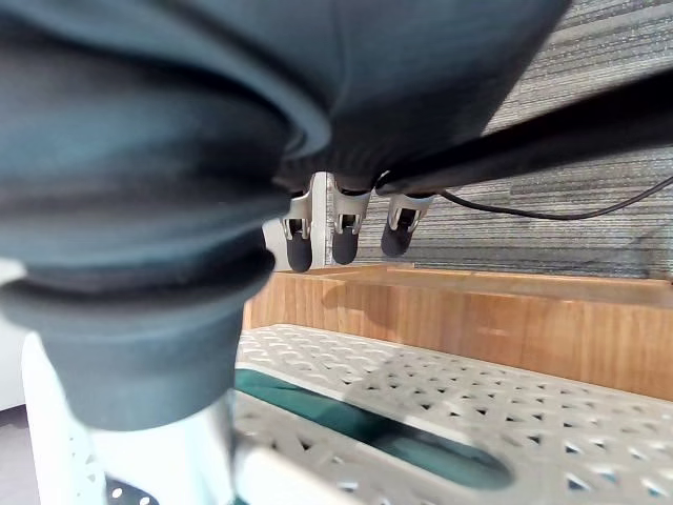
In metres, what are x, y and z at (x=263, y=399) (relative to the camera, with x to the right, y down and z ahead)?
(-0.028, 0.058, 0.139)

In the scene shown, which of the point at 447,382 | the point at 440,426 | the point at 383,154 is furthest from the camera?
the point at 447,382

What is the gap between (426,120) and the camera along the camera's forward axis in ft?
0.22

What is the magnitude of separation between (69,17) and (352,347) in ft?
0.63

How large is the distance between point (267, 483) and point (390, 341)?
142 millimetres

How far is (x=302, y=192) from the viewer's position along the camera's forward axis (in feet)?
0.45

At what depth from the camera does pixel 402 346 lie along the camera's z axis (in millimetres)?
200

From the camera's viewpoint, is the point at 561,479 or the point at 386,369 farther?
the point at 386,369

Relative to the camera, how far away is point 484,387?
5.55 inches

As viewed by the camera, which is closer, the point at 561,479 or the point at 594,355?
the point at 561,479

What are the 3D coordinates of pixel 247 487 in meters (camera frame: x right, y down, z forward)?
(-0.020, 0.054, 0.078)

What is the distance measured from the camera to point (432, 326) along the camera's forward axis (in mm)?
199

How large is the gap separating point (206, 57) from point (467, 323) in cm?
18.8

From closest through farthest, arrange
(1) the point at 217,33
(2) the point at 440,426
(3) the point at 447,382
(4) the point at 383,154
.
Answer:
(1) the point at 217,33 → (4) the point at 383,154 → (2) the point at 440,426 → (3) the point at 447,382

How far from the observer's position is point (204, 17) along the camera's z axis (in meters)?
0.04

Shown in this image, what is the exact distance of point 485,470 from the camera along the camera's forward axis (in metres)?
0.09

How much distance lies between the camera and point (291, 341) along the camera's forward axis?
22.2 cm

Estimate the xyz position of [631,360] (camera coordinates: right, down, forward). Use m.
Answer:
(0.138, 0.043, 0.142)

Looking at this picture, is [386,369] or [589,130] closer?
[589,130]

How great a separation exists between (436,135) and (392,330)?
15.7 cm

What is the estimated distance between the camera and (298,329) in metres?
0.25

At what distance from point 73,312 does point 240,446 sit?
0.06 metres

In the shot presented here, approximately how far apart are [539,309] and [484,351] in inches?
1.48
